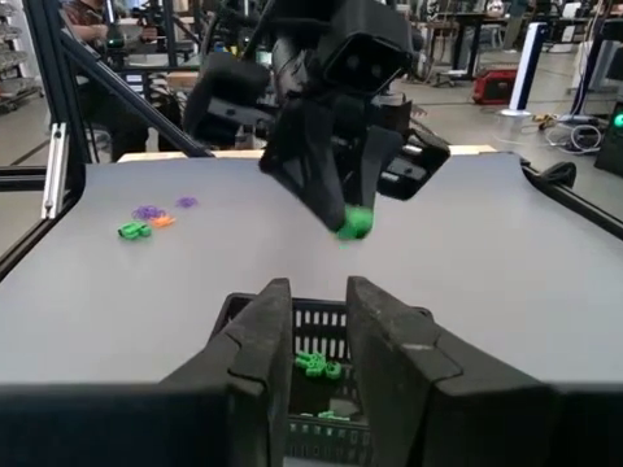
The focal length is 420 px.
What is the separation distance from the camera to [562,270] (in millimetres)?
477

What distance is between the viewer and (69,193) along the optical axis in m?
0.606

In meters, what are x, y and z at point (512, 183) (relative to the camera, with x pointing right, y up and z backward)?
(0.316, 0.080, -0.697)

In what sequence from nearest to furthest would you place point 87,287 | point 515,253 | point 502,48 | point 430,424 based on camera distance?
1. point 430,424
2. point 87,287
3. point 515,253
4. point 502,48

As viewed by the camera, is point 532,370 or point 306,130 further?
point 532,370

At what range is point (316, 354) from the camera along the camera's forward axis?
33.0 cm

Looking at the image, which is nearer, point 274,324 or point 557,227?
point 274,324

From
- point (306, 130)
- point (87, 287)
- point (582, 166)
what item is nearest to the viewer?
point (306, 130)

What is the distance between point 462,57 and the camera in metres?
5.311

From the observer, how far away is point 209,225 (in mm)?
552

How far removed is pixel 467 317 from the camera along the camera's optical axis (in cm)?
40.3

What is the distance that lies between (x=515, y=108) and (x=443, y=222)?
14.646 ft

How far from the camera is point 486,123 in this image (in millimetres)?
4138

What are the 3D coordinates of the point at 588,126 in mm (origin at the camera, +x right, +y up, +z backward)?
(2223, 865, -3575)

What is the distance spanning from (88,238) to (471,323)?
17.65 inches

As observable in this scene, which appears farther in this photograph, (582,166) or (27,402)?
(582,166)

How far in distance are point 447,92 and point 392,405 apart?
227.41 inches

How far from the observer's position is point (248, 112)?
26.0 centimetres

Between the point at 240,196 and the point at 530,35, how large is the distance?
463.5 centimetres

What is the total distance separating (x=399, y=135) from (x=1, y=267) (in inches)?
17.59

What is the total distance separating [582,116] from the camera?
371.7 centimetres

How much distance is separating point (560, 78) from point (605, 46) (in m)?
1.312

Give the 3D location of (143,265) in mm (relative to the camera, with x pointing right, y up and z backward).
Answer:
(-190, -36, -461)
